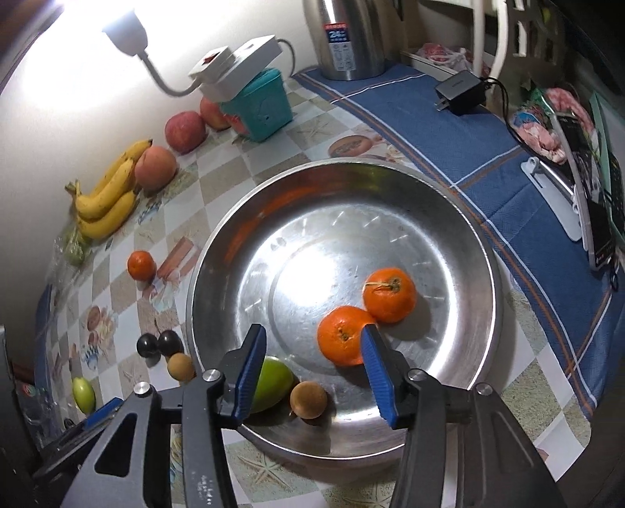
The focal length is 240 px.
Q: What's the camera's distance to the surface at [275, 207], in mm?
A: About 215 mm from the camera.
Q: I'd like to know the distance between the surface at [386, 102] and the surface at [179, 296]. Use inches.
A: I get 14.4 in.
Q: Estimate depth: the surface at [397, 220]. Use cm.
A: Around 19.4 cm.
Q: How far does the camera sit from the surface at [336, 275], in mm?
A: About 192 mm.
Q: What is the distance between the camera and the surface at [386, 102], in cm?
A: It's roughly 27.1 cm from the lens.
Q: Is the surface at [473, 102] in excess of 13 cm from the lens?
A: yes
